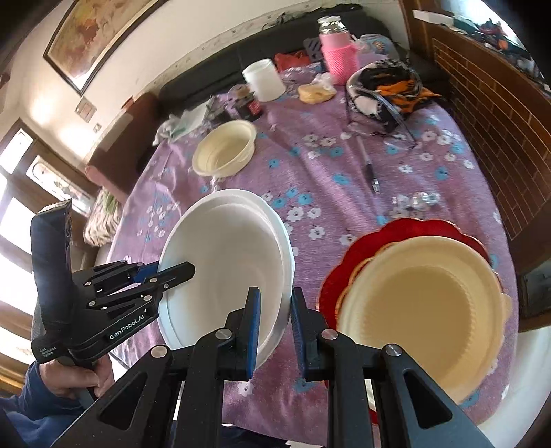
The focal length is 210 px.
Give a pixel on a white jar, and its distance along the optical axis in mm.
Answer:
(263, 79), 436 mm

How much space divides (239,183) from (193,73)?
1563mm

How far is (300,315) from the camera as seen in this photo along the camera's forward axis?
0.303 ft

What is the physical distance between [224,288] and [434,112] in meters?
0.450

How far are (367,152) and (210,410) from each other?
0.353 meters

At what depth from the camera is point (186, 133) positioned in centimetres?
63.7

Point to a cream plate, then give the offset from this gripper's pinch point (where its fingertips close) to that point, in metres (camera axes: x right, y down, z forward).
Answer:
(424, 303), offset (0.135, 0.022, 0.018)

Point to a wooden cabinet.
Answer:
(499, 138)

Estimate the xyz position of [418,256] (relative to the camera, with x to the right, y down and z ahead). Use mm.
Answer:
(124, 16, 149)

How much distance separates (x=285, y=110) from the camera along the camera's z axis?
428 mm

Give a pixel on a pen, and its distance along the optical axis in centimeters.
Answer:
(368, 165), 27.8 centimeters

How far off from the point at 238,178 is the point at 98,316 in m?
0.338

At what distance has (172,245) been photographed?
193mm

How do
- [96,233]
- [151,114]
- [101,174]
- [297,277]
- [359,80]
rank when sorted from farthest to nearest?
1. [96,233]
2. [151,114]
3. [101,174]
4. [359,80]
5. [297,277]

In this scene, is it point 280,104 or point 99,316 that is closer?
point 99,316

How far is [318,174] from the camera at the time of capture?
31.2 centimetres

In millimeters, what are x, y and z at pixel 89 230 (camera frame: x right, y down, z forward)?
(-2305, -94, 1935)

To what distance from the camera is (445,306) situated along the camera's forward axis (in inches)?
5.30

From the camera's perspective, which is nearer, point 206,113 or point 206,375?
point 206,375

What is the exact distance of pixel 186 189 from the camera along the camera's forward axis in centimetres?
45.2

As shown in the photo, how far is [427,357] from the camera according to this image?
12.5cm

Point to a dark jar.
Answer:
[250,103]

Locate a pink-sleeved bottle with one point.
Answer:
[339,52]
